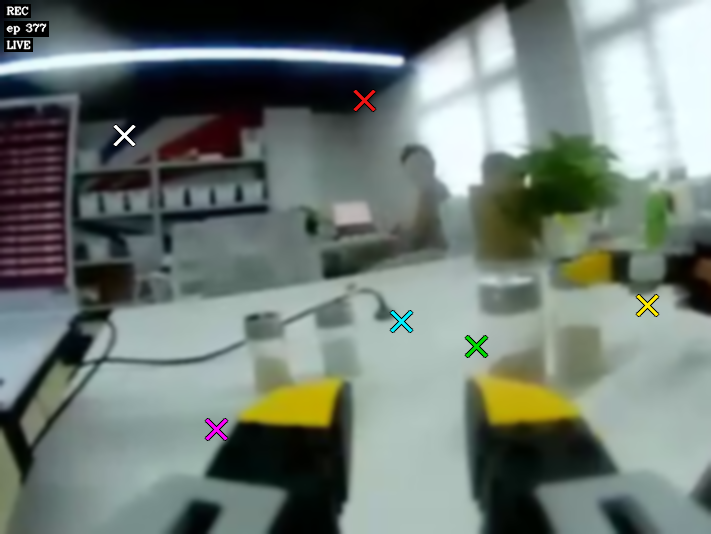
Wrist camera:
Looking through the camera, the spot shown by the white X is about 462 centimetres away.
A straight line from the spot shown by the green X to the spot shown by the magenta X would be 35 centimetres long.
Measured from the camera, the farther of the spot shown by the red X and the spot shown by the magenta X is the spot shown by the red X.
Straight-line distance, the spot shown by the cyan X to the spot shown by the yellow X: 41 centimetres.
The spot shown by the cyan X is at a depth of 73 centimetres.
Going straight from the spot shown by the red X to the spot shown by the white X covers 332 centimetres.
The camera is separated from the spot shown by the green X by 55 centimetres.
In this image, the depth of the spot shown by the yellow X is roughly 54 centimetres.
